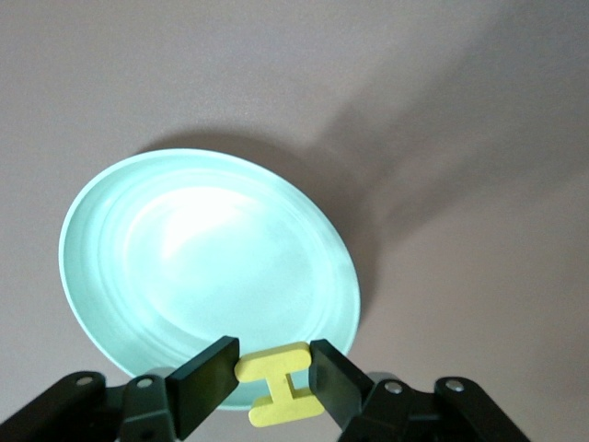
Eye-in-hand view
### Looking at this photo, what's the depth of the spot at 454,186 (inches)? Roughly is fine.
8 inches

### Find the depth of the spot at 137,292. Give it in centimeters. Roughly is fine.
26 centimeters

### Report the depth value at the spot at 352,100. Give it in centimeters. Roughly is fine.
20 centimeters

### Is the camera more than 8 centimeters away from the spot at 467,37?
Yes

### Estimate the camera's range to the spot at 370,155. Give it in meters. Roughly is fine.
0.21 meters

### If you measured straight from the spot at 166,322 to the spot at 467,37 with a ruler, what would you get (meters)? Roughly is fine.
0.27 meters

